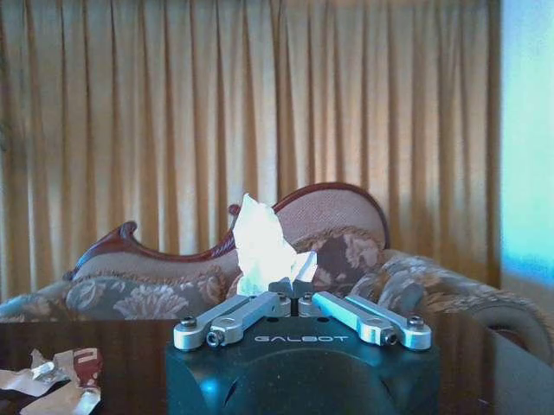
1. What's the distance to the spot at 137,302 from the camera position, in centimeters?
Approximately 149.7 cm.
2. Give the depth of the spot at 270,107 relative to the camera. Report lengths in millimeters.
Roughly 2264 mm.
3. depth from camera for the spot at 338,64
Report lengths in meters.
About 2.328 m.
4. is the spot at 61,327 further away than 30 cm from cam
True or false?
true
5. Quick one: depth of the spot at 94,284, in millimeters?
Depth: 1506 mm.
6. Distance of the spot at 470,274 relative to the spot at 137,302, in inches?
I'd say 85.5 in.
